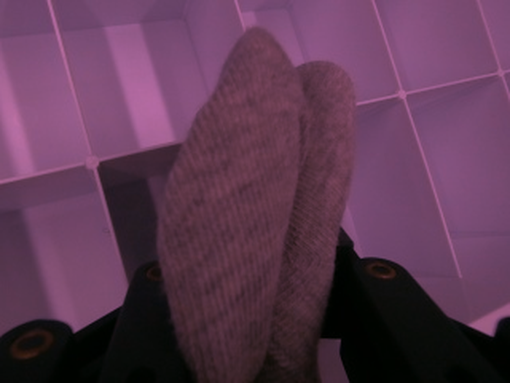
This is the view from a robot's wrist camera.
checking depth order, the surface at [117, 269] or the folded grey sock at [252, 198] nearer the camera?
The folded grey sock at [252, 198]
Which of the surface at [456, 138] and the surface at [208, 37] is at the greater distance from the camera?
The surface at [456, 138]
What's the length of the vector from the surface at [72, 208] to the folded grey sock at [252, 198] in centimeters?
11.2 centimetres
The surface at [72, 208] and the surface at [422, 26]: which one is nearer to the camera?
The surface at [72, 208]
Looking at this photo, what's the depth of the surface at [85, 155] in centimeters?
14.3 centimetres
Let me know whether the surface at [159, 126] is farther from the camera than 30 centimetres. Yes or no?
No
